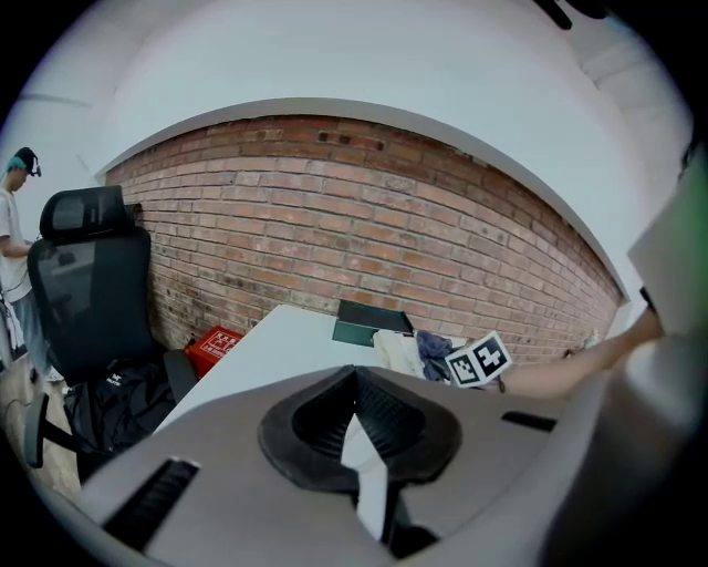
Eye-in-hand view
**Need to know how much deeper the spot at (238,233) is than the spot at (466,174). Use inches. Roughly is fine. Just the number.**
4

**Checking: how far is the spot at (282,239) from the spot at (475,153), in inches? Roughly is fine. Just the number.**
29

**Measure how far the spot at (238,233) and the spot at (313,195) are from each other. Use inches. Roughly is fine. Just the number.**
13

